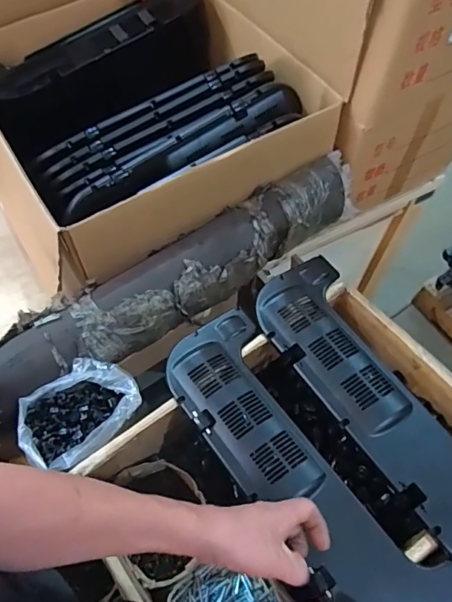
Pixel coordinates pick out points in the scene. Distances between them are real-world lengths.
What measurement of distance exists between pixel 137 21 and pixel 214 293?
0.68 metres

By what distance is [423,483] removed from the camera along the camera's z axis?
1.975 feet

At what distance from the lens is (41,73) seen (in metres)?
0.95

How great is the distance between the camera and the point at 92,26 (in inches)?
39.92

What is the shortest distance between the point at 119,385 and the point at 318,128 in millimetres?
551

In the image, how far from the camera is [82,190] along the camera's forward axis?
772 mm

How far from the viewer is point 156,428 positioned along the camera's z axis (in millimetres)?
657

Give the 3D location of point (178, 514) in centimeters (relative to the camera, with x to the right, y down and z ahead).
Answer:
(-4.6, 20.6, 43.4)

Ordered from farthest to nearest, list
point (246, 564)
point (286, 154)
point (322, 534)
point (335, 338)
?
point (286, 154)
point (335, 338)
point (322, 534)
point (246, 564)

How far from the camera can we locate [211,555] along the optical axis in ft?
1.45

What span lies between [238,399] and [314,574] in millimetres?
228

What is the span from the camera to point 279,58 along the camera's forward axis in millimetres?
978

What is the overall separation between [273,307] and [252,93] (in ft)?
1.23

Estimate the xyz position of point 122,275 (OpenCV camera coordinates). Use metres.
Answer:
(-0.171, -0.041, 0.769)

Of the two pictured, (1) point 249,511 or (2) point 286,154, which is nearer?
(1) point 249,511

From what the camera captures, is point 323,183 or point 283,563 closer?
point 283,563

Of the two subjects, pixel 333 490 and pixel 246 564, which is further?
pixel 333 490

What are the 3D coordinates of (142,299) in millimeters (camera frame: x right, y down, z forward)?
(-131, -2, 723)

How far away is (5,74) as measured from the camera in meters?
0.99

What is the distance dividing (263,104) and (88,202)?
0.34m

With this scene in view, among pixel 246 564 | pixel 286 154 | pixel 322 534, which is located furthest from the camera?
pixel 286 154

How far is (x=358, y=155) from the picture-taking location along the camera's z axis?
0.93m

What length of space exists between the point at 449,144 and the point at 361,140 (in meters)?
0.30
